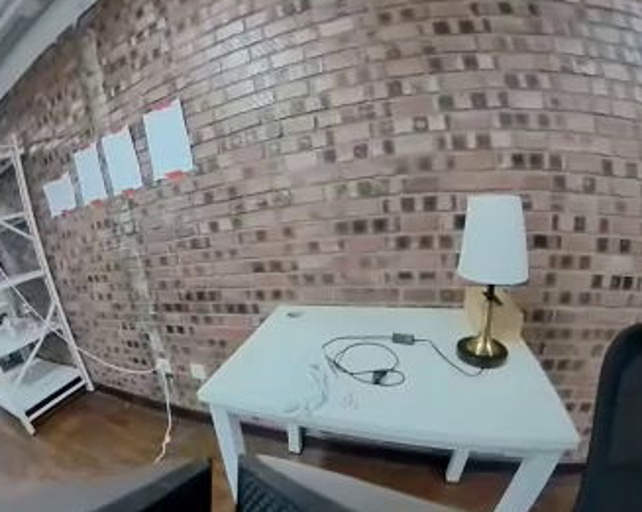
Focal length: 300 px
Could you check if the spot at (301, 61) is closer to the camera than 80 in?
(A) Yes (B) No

A

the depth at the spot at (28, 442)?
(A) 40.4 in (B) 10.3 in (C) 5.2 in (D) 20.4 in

A

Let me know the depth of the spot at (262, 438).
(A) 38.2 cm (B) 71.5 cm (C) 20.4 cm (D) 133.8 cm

D

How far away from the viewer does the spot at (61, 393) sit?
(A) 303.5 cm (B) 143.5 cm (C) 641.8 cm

B

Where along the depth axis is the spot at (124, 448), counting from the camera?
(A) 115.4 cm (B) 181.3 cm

A

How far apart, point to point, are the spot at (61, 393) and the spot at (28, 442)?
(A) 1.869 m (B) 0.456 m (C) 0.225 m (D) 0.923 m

B

